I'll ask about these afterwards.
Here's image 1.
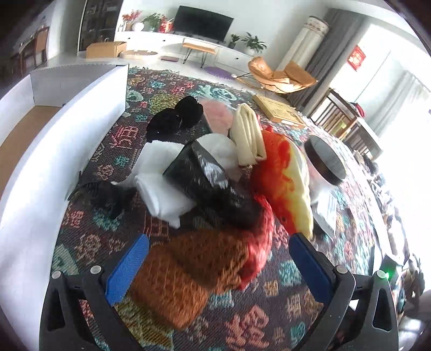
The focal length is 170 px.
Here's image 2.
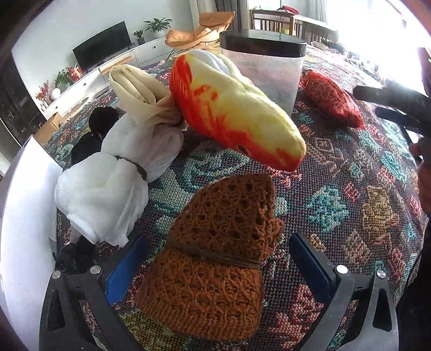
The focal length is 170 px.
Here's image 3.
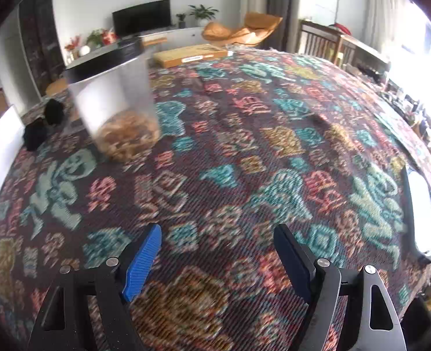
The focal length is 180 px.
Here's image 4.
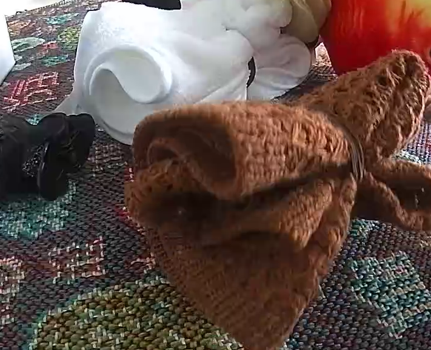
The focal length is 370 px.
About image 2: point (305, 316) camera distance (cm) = 9.3
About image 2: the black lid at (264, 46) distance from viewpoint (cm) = 9.4
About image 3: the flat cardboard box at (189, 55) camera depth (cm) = 37.2
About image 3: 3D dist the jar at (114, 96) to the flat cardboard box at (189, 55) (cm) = 34.2
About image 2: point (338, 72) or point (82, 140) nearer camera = point (82, 140)
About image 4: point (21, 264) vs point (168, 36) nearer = point (21, 264)
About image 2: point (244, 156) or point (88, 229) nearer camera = point (88, 229)
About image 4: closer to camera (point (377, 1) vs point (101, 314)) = point (101, 314)
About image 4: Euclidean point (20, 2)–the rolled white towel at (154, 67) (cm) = 281.8
